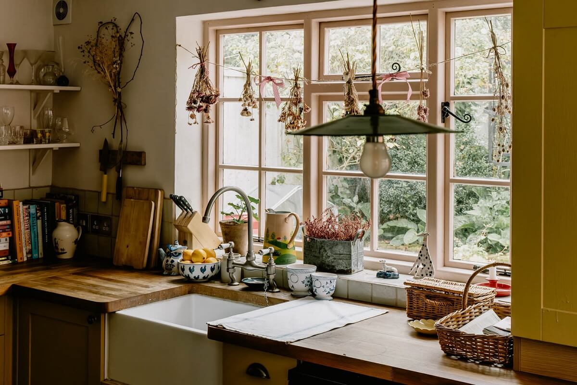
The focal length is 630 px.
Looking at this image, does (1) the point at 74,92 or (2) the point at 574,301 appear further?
(1) the point at 74,92

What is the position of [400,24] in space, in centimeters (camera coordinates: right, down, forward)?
(52, -77, 291)

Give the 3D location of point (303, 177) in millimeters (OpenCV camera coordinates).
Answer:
(75, -75, 3213)

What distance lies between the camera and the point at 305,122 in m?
2.99

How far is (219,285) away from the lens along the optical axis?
3.08 metres

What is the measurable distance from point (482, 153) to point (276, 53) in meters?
1.20

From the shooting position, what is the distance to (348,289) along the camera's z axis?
284 centimetres

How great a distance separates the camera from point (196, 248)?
11.0 feet

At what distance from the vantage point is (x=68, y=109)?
3863 millimetres

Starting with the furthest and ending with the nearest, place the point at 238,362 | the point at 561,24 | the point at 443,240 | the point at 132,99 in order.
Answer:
the point at 132,99 → the point at 443,240 → the point at 238,362 → the point at 561,24

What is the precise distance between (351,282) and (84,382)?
1.30 metres

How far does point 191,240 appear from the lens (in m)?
3.37

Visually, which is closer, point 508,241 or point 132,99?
point 508,241

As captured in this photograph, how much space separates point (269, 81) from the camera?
308 cm

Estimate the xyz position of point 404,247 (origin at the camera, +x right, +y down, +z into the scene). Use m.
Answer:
(0.55, 0.26, 2.98)

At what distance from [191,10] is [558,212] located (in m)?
2.17

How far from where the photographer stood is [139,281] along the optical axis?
3.13 meters

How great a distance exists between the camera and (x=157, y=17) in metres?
3.42

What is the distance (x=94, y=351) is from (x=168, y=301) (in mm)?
398

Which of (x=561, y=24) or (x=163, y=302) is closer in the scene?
(x=561, y=24)

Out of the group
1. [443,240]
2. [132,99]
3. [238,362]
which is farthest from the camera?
[132,99]

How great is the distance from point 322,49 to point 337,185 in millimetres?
678

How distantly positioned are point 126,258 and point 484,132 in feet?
6.47
